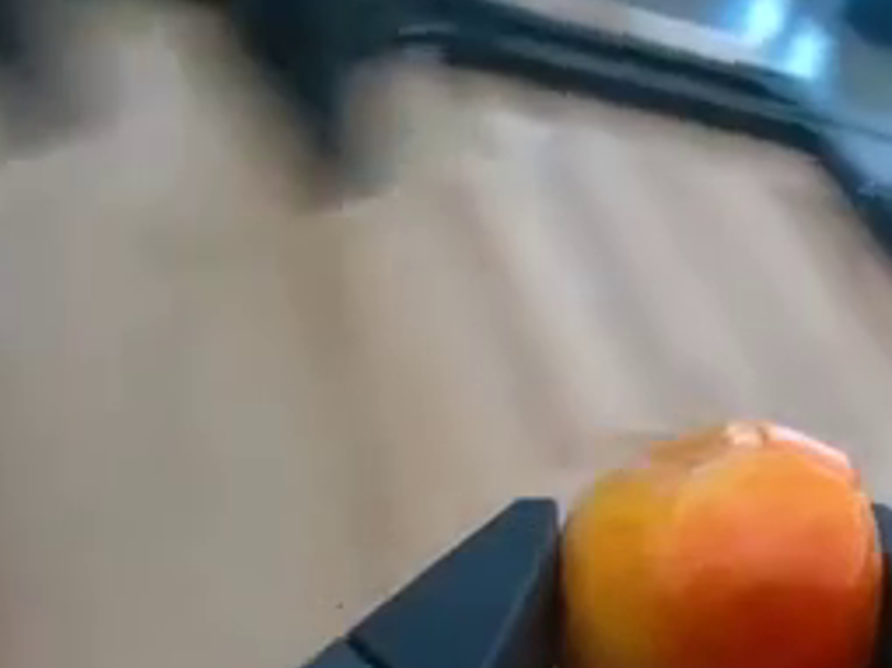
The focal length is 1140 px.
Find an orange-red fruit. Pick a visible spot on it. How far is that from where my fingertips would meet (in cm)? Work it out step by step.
Where the fingertips would meet: pixel (724, 542), depth ≈ 10.9 cm
Orange-red fruit: pixel (718, 540), depth ≈ 8.7 cm
Forward = object depth − fingertip depth = 8.7 − 10.9 = -2.2 cm
Right of the fingertips ≈ -0.2 cm
Down from the fingertips ≈ -0.4 cm
Straight-line distance = √(forward² + right² + down²) = √((-2.2)² + (-0.2)² + (-0.4)²) = 2.2 cm
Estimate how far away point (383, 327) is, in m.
0.470
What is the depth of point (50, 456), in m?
0.352
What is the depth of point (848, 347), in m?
0.628
